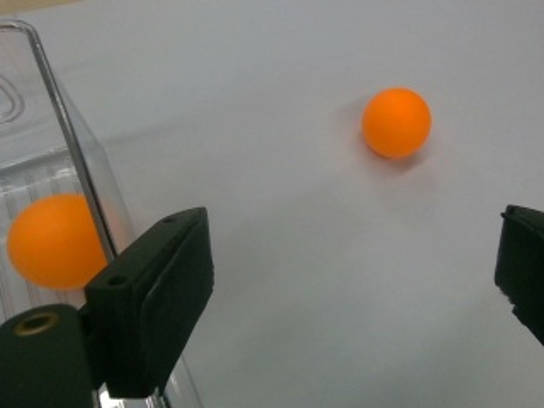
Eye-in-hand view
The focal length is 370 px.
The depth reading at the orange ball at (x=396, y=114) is twenty centimetres.
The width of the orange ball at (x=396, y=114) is four centimetres.
